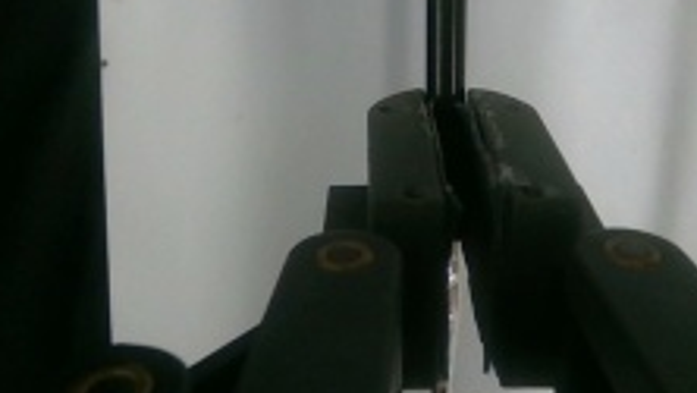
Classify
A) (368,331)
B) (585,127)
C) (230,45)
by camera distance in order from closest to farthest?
1. (368,331)
2. (585,127)
3. (230,45)

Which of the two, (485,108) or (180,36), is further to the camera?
(180,36)

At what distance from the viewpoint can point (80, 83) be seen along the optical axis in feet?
0.686

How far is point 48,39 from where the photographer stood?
0.675ft

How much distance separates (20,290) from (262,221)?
0.082m

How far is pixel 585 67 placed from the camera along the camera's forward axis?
16.6cm

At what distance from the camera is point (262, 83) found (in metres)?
0.193

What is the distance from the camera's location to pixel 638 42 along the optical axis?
16.2cm

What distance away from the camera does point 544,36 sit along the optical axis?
6.62 inches

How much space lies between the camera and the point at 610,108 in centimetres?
16.6

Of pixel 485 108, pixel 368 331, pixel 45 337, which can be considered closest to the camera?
pixel 368 331

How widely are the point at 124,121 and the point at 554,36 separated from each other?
4.97 inches

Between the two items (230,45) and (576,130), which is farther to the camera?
(230,45)

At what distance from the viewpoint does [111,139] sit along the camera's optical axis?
209 mm

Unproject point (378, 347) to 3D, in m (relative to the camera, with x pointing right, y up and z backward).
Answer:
(0.003, -0.014, -0.062)

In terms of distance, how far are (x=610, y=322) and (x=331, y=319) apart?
0.027 meters

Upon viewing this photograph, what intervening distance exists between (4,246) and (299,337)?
0.179 m

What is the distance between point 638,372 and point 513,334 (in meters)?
0.023

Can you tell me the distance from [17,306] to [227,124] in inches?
3.54

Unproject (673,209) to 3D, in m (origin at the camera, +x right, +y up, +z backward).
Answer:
(0.081, -0.003, -0.165)

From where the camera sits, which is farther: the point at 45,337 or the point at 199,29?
the point at 45,337

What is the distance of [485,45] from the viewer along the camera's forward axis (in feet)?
0.568

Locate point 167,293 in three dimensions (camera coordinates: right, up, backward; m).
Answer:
(-0.054, -0.029, -0.211)
